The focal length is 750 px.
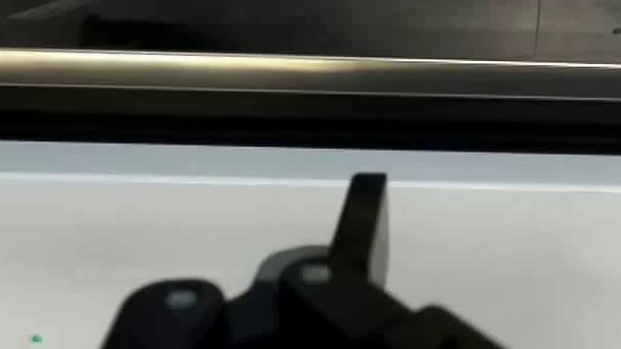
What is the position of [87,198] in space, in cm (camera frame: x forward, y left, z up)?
(34.0, 9.2, -1.0)

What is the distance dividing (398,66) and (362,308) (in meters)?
0.252

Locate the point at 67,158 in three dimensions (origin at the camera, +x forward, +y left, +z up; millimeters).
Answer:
(348, 103, 8)

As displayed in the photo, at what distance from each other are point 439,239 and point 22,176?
0.178 m

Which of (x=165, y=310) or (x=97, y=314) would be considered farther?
(x=97, y=314)

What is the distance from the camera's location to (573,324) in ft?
1.095

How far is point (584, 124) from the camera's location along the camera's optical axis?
0.353 m

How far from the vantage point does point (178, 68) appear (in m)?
0.359

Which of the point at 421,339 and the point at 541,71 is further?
the point at 541,71

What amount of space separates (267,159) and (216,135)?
5.4 cm

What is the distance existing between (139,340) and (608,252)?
263 millimetres

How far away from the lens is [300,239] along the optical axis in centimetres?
33.4

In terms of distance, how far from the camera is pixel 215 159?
0.340 metres

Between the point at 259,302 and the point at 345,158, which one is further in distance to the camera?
the point at 345,158

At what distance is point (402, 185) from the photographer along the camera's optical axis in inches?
12.54

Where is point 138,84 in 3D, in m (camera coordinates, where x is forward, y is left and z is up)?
(0.366, 0.078, 0.042)

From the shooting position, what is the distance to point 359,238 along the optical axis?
12.9 cm

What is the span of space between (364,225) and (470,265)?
0.681ft

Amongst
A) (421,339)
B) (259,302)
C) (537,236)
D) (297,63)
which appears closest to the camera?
(421,339)

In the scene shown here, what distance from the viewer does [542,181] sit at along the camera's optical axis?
0.313 meters

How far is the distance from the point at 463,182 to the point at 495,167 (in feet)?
0.064

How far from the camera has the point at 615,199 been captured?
1.011 feet

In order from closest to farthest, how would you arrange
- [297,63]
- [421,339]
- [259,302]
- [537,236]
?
[421,339] < [259,302] < [537,236] < [297,63]
